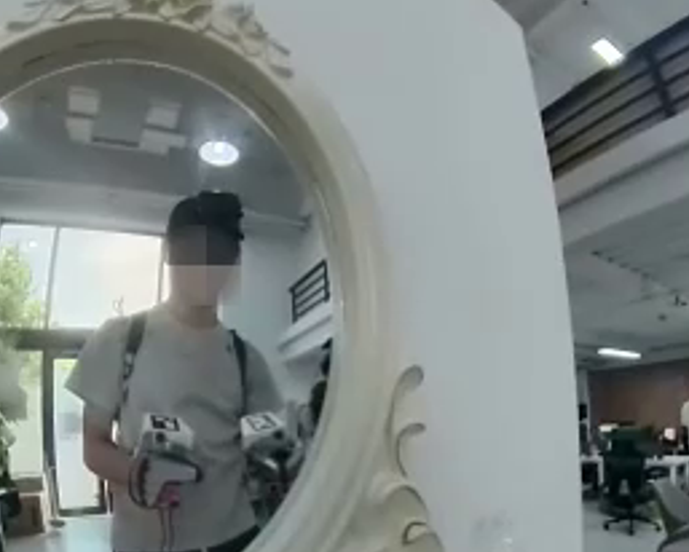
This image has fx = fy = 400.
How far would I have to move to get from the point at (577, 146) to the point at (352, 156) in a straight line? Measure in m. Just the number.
3.28
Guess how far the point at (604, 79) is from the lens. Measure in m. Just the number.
2.85
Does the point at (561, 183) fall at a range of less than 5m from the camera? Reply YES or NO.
YES
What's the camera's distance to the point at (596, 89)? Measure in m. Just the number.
2.93
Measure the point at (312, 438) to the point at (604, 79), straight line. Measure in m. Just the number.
3.65
